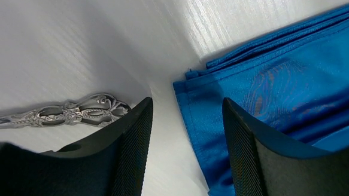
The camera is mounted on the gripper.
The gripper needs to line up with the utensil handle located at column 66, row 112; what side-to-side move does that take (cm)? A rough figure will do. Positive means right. -7
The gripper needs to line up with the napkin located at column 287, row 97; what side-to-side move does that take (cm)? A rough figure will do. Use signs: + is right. 8
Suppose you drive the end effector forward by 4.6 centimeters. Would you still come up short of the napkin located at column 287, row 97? nope
